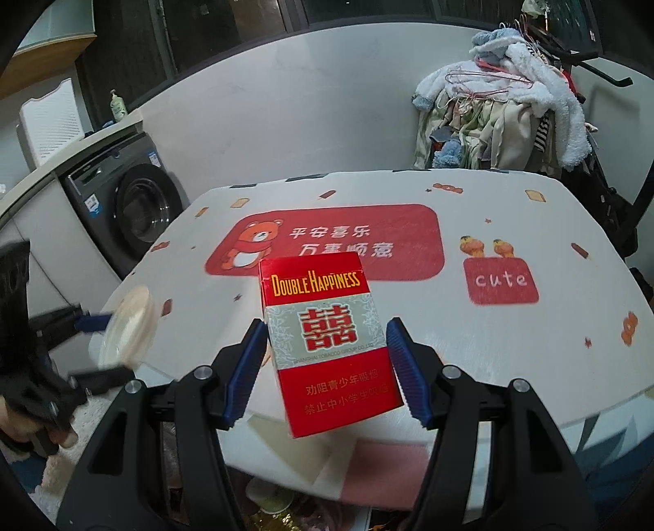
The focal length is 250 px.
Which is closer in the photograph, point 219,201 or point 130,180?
point 219,201

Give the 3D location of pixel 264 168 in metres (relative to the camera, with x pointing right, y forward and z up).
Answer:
(-0.323, 1.198, 0.477)

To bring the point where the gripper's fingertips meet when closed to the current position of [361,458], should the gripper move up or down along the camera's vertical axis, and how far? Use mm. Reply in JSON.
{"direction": "down", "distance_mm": 122}

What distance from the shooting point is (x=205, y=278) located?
378 mm

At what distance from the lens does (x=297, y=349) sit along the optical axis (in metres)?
0.106

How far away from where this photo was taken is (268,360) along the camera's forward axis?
0.808 ft

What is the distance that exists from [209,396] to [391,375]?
0.266 feet

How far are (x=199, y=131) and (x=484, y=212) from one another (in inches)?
50.34

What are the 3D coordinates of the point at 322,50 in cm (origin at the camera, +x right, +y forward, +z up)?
(-2.2, 81.9, 93.3)

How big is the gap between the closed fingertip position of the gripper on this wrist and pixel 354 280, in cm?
3.0

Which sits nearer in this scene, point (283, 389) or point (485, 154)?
point (283, 389)

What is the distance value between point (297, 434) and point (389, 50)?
128.5 cm

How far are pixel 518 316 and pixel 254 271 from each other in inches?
13.75

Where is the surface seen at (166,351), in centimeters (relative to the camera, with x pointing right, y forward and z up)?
(-21.9, 27.7, -12.3)

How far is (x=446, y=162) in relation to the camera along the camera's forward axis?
2.437ft

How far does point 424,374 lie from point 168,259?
1.728 ft

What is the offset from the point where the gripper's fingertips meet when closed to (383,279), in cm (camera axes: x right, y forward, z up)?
(6.6, 16.7, 1.6)

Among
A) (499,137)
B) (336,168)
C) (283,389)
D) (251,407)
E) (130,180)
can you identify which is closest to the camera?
(283,389)

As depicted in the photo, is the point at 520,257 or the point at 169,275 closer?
the point at 520,257

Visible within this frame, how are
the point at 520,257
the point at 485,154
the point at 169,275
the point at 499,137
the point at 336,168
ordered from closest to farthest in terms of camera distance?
the point at 520,257
the point at 169,275
the point at 499,137
the point at 485,154
the point at 336,168

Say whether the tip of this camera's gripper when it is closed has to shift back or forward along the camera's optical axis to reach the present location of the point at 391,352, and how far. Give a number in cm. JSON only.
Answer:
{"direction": "back", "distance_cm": 2.1}

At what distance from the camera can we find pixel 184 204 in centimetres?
130.4

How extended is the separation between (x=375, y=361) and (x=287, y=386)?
4.2 centimetres

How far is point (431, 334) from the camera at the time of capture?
226mm

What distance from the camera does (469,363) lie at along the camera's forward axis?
191 mm

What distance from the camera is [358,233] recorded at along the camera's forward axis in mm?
376

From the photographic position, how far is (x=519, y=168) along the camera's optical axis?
0.555 m
